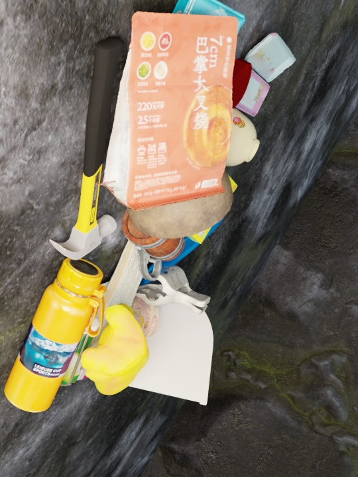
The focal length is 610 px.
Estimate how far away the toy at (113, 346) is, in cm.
99.6
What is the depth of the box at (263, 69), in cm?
117.2
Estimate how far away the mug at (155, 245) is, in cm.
101.2
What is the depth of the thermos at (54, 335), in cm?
89.1
